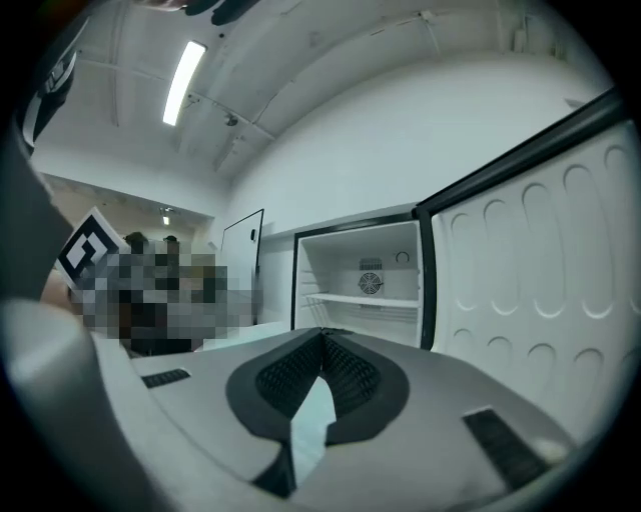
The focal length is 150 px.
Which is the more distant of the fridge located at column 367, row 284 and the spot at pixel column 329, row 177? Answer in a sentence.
The spot at pixel column 329, row 177 is more distant.
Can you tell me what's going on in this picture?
A fisheye view over a grey gripper with black ridged pads shows an open, empty white fridge in a white room, with a black-and-white marker card and a pixelated area on the left.
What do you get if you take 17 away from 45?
28
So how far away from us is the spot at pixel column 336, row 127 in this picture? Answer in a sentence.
Its depth is about 1181 mm.
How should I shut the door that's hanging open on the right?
Swing it gently until it seals.
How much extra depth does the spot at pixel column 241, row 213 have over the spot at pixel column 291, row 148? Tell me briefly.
542 mm, approximately.
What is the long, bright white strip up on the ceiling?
A ceiling light.
